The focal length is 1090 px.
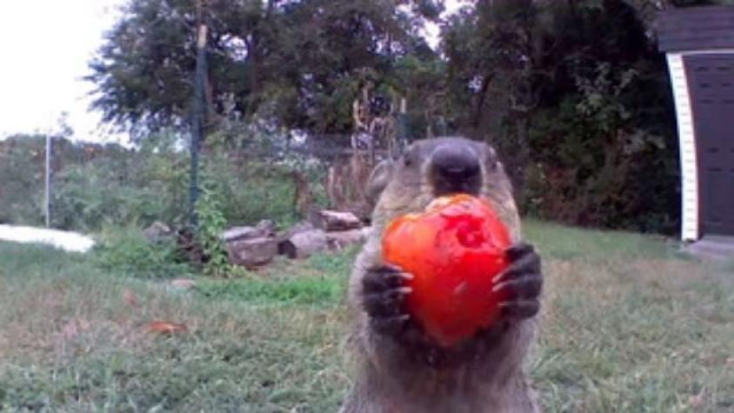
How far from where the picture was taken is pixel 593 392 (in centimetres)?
425

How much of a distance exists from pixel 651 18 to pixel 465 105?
131 inches

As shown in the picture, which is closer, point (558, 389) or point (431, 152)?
point (431, 152)

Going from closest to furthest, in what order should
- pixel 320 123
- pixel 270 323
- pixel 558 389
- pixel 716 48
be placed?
pixel 558 389
pixel 270 323
pixel 716 48
pixel 320 123

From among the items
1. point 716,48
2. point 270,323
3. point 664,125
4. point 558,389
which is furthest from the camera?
point 664,125

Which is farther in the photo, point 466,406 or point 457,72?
point 457,72

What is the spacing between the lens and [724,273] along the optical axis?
8.68m

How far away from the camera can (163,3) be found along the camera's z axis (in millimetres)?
22656

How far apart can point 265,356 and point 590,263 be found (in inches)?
185

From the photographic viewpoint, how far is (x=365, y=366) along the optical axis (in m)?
2.76

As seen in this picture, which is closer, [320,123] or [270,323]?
[270,323]

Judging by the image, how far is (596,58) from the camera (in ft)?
53.5

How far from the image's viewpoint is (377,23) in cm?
2181

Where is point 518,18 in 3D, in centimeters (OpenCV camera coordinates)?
(228, -282, 1634)

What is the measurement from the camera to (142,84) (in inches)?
919

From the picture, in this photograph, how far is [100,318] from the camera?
17.1 feet

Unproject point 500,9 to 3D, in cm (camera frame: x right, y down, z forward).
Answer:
(200, -296, 1634)

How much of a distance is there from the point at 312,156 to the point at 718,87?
190 inches

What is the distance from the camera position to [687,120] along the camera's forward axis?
12.5 metres

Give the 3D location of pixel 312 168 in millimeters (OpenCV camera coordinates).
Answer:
(-657, -463, 13180)

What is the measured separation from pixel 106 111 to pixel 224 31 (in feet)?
12.3

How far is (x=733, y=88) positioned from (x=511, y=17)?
5014 millimetres

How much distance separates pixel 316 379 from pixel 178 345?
0.73 meters
